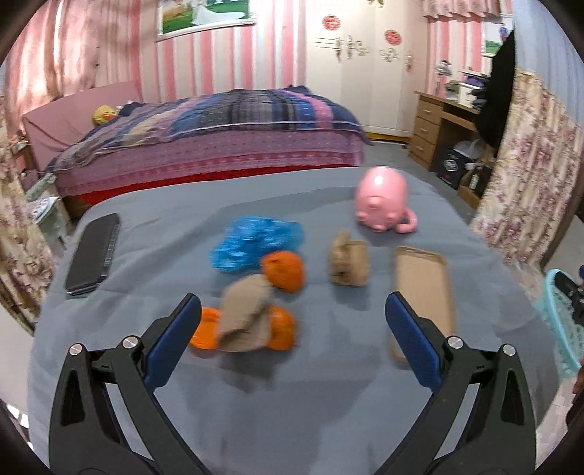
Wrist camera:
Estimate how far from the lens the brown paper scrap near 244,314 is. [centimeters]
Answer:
15.4 centimeters
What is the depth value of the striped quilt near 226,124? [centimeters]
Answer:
98.6 centimeters
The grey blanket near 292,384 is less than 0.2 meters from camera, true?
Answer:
yes
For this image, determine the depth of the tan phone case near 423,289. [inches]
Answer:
8.6 inches
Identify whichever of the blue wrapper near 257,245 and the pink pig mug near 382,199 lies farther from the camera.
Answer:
the pink pig mug
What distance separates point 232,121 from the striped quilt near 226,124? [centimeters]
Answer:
3.4 centimeters
